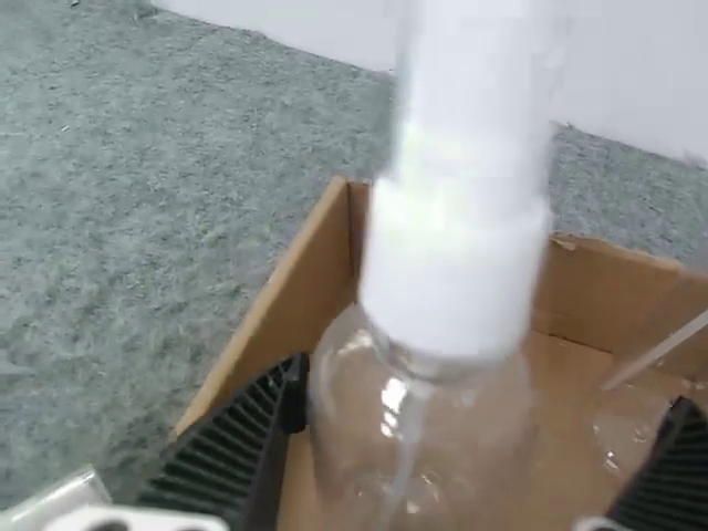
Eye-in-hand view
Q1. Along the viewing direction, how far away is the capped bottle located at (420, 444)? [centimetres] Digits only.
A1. 7.9

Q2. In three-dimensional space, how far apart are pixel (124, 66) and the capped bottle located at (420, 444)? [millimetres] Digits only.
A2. 326

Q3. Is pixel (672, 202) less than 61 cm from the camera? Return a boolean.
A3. True

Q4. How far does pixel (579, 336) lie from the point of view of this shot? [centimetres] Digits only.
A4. 19.5

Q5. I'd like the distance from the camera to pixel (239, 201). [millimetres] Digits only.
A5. 241

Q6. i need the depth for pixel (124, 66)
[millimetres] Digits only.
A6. 317

